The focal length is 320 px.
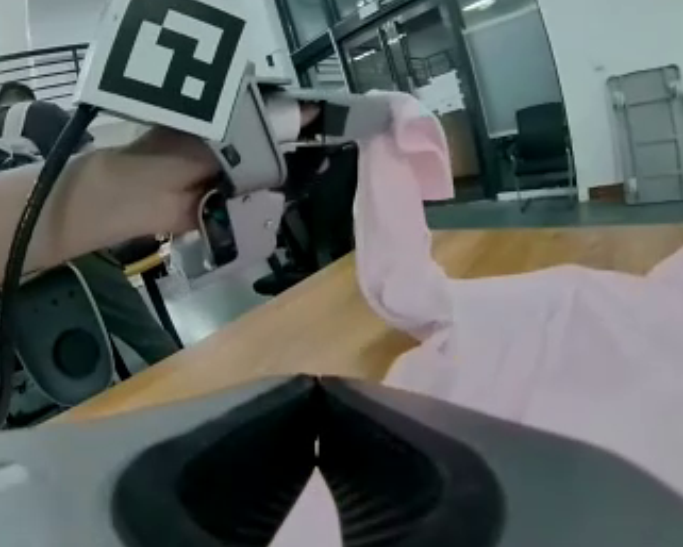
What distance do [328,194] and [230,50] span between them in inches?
51.38

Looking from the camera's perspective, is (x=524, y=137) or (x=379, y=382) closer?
(x=379, y=382)

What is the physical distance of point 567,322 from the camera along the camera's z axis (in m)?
0.269

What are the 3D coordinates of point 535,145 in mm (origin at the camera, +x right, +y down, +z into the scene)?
(1995, -1230, 2845)

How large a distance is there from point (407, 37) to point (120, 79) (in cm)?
438.5

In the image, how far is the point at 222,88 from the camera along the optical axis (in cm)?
11.7

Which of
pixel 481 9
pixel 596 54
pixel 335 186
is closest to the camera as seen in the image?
pixel 335 186

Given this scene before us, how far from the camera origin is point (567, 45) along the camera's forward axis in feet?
7.121

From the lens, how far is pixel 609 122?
2252 mm

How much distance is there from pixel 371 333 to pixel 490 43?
3903 millimetres

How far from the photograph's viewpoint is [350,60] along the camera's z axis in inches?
154.67

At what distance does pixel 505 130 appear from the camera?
322.7cm

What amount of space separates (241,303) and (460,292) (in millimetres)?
2816

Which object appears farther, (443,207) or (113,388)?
(443,207)

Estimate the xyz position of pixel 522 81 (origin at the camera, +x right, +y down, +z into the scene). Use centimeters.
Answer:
(199.7, -198.1, 284.0)

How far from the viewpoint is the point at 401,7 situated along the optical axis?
3.097 metres

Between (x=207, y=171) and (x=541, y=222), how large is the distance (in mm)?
3153

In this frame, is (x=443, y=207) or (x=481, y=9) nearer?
(x=481, y=9)

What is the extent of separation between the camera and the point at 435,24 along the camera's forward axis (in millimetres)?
3032

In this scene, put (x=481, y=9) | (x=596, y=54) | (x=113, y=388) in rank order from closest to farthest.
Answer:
(x=113, y=388) → (x=596, y=54) → (x=481, y=9)

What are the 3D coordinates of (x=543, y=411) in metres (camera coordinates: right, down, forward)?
(0.129, 0.092, 0.187)

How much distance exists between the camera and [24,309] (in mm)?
777

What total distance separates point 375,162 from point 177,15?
164mm
